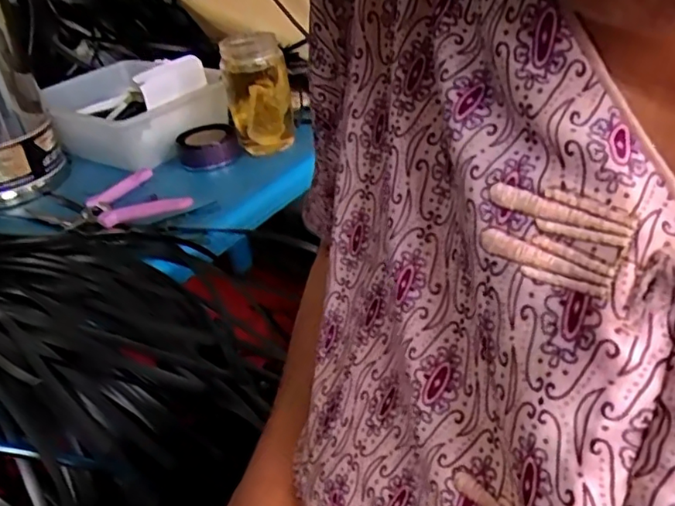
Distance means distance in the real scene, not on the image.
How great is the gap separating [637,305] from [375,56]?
0.473 ft

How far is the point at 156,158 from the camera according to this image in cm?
78.3

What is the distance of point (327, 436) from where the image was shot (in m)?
0.23

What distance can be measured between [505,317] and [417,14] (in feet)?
0.38

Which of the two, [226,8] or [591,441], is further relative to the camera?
[226,8]

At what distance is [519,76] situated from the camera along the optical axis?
0.496ft

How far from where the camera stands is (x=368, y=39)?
0.747 feet

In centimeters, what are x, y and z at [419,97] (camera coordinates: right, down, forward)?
(2.8, -5.3, 20.3)

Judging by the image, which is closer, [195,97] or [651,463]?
[651,463]

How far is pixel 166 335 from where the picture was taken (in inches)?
21.13

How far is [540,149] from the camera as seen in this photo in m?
0.15

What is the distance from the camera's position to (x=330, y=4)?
0.25 m

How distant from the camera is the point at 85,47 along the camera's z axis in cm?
106.6

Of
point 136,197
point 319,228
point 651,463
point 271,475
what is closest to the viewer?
point 651,463

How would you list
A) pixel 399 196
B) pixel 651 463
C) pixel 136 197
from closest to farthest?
pixel 651 463
pixel 399 196
pixel 136 197

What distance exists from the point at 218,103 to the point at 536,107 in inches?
29.24

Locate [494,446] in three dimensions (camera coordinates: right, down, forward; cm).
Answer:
(4.4, 5.4, 16.5)

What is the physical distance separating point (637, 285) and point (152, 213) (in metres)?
0.59

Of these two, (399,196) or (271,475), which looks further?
(271,475)

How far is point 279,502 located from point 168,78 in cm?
63.8

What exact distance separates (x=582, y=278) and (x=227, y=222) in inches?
21.23

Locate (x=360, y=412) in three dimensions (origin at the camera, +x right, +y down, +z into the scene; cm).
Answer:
(0.8, 5.9, 21.8)

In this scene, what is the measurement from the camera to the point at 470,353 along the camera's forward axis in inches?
6.99
